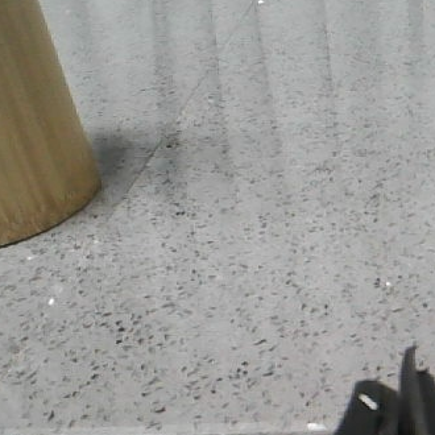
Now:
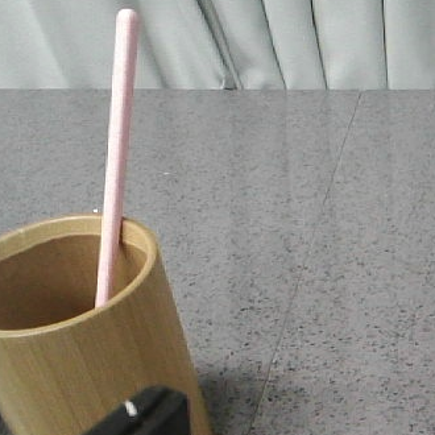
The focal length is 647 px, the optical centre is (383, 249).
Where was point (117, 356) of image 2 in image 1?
out of view
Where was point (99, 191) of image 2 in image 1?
out of view
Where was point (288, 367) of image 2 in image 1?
[192, 124]
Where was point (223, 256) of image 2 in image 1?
[124, 58]
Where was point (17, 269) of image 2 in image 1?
out of view
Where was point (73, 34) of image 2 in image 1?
out of view
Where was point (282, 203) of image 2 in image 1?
[196, 21]
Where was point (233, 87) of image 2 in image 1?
out of view
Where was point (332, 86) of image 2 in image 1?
out of view
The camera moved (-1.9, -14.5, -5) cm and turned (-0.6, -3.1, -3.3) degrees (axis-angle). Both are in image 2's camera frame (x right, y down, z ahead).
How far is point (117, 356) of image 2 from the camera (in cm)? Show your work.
Match in image 1: out of view, so can't triangulate
Depth ≈ 25.5 cm
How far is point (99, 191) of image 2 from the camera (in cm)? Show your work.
Match in image 1: out of view, so can't triangulate
Depth ≈ 57.8 cm
